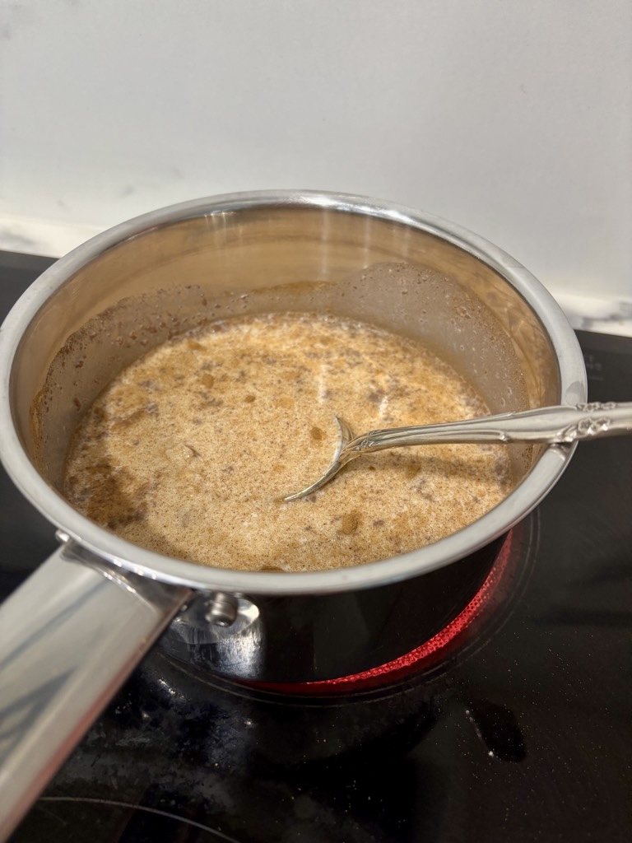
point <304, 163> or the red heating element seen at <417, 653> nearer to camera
The red heating element seen at <417, 653>.
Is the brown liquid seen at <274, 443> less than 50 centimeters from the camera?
Yes.
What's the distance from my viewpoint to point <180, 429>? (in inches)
Around 14.8 inches.
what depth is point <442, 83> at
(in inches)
Around 15.2 inches.
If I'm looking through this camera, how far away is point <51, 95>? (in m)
Around 0.423 meters.
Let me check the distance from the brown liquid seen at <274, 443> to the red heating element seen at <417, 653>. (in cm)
Around 8.8 centimeters.
